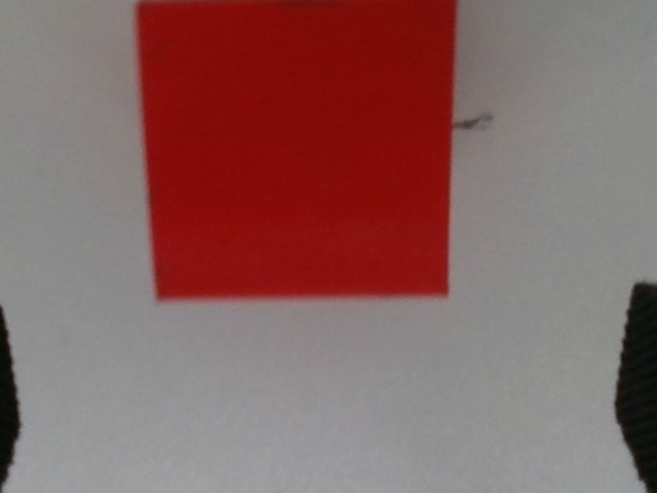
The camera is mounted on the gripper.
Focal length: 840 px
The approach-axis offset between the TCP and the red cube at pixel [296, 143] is 26 mm.
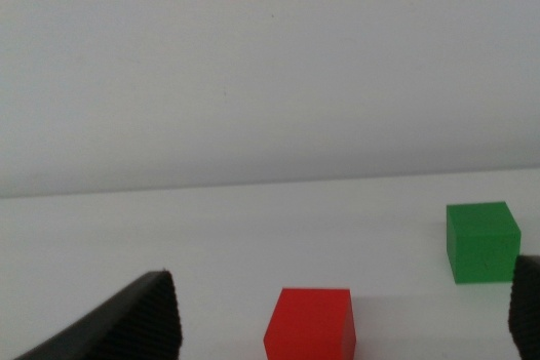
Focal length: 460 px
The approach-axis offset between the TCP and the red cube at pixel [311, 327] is 134 mm.
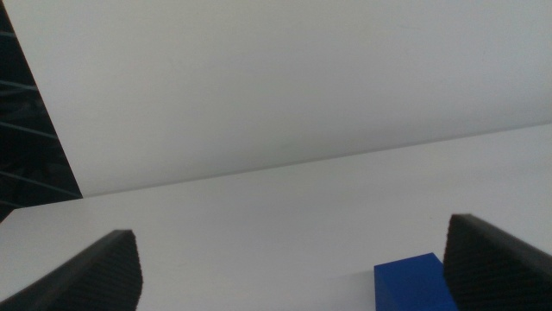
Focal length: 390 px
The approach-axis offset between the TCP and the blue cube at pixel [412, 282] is 124 mm.
